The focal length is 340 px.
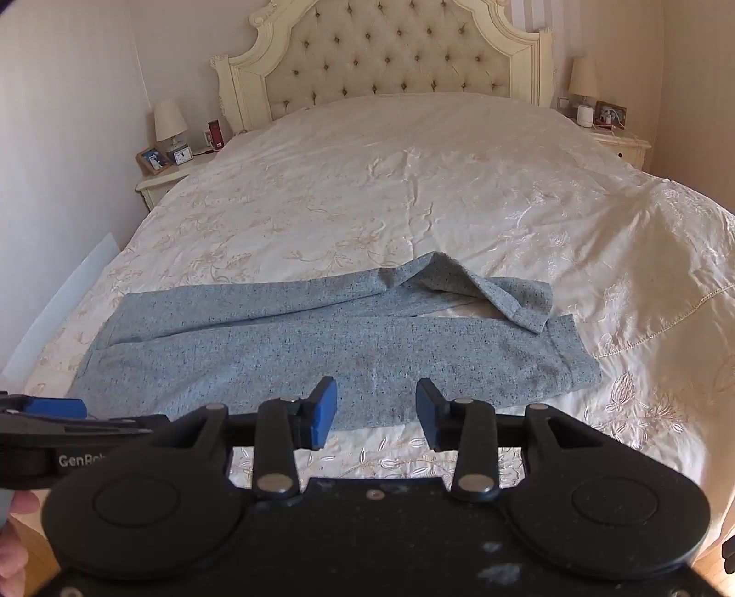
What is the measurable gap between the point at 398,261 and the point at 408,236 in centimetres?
8.9

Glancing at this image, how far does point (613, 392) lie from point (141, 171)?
7.768 ft

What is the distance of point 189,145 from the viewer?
1.776 metres

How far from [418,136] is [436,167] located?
0.345 metres

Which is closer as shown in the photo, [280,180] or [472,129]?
[280,180]

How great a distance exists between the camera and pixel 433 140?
1.179 metres

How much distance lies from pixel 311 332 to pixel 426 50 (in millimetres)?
1725

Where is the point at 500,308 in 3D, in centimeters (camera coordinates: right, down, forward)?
(18.6, 0.8, 49.4)

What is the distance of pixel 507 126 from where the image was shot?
1.202m

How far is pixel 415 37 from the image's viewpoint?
1402 mm

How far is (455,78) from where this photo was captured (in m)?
1.548

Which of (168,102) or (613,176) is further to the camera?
(168,102)

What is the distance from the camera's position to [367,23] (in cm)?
135.1

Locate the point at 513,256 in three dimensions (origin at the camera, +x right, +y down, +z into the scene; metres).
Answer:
(0.259, -0.089, 0.611)

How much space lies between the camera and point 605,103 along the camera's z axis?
58.80 inches

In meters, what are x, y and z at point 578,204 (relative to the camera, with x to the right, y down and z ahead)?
(0.491, -0.242, 0.706)

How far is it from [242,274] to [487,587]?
67.3 cm

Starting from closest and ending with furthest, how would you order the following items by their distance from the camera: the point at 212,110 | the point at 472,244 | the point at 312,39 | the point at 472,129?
the point at 472,244 < the point at 472,129 < the point at 312,39 < the point at 212,110

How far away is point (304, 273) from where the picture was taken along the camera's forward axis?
2.026 feet

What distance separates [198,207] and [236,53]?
4.238ft

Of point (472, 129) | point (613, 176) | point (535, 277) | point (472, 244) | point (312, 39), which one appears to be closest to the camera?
point (535, 277)

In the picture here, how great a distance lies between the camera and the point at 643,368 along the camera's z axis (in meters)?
0.381

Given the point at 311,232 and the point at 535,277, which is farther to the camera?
the point at 311,232
